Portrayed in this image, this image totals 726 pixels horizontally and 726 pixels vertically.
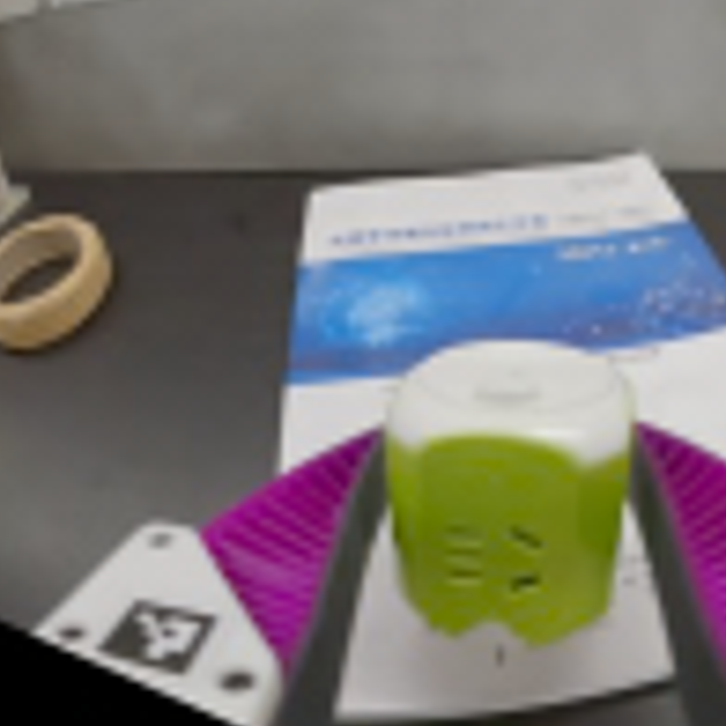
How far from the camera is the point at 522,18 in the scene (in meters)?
0.334

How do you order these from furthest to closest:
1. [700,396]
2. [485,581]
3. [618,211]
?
[618,211]
[700,396]
[485,581]

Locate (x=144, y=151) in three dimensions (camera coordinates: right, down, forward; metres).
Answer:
(-0.174, -0.151, 0.464)

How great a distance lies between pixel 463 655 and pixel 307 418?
118 millimetres

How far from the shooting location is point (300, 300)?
1.058ft

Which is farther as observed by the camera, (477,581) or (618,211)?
(618,211)

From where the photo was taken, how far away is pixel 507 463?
0.129m

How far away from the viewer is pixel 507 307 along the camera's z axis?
0.971 ft

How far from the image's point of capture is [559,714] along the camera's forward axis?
189 mm

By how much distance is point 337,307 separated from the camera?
313mm

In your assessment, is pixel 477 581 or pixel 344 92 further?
pixel 344 92

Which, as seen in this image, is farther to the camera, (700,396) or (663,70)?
(663,70)

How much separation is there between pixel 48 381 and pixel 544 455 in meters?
0.298

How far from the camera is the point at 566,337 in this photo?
0.278m

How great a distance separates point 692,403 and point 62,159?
0.496 meters

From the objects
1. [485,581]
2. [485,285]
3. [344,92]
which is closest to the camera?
[485,581]

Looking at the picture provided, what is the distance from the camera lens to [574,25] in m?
0.331

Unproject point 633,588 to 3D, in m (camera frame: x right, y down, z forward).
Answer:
(0.084, 0.081, 0.196)

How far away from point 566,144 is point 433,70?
0.101m

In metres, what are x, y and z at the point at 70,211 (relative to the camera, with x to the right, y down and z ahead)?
(-0.230, -0.100, 0.457)

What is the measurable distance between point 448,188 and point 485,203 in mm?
29

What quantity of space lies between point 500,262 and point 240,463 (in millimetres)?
160

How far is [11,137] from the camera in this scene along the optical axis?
485 millimetres
